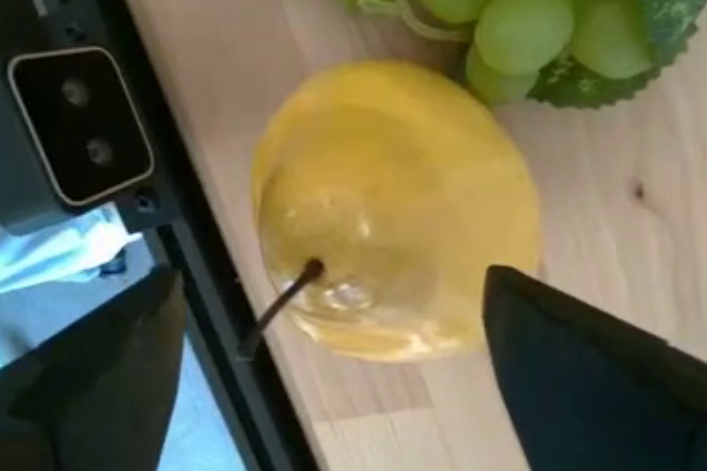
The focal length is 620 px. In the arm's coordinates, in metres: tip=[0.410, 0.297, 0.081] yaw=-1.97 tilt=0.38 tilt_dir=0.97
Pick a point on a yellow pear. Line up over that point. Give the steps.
Yellow pear: pixel (396, 215)
Where the gripper would land: (338, 288)
Offset right in the picture ≈ 0.007 m
Offset up in the picture ≈ 0.011 m
Picture right, in the arm's axes = (cos(yaw), sin(yaw)) = (cos(-1.97), sin(-1.97)) = (-0.389, -0.921)
Picture up, in the arm's axes = (-sin(yaw), cos(yaw)) = (0.921, -0.389)
Move = offset right × picture right + offset up × picture up = 0.007 × (-0.389, -0.921) + 0.011 × (0.921, -0.389) = (0.007, -0.011) m
Goal = tip + move = (0.410, 0.297) + (0.007, -0.011) = (0.417, 0.286) m
Distance to move = √(0.007² + (-0.011)²) = 0.013 m
Already lined up (within 0.02 m)? 0.013 < 0.02, so yes
